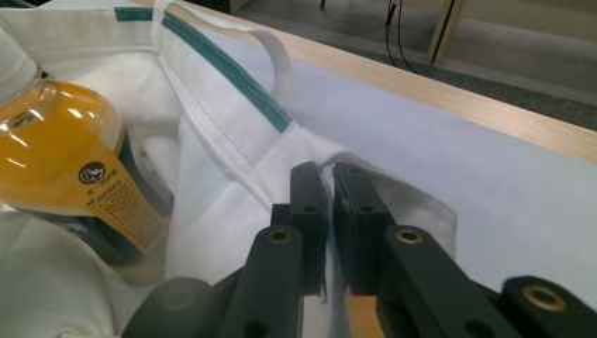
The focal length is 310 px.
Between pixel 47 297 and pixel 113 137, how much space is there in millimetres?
129

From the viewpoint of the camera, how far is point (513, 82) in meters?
1.304

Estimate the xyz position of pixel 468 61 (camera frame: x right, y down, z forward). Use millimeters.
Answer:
(786, -496, 1405)

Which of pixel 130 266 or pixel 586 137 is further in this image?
pixel 586 137

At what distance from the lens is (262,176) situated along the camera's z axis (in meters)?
0.131

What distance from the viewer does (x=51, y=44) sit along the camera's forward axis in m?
0.204

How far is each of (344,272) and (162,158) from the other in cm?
18.4

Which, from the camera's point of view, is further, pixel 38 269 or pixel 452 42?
pixel 452 42

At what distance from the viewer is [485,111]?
322 mm

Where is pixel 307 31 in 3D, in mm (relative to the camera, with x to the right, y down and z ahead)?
(52, -736, 1642)

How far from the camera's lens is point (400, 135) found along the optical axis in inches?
11.17

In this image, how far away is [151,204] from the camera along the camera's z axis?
17.6 centimetres

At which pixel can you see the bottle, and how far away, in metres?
(64, 162), 0.122 metres

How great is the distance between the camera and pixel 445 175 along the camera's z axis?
25.4 centimetres

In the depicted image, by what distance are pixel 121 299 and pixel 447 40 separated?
4.945 feet

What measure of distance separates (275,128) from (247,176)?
27 mm

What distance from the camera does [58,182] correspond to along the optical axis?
0.405ft

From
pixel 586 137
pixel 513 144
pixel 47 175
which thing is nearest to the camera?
pixel 47 175
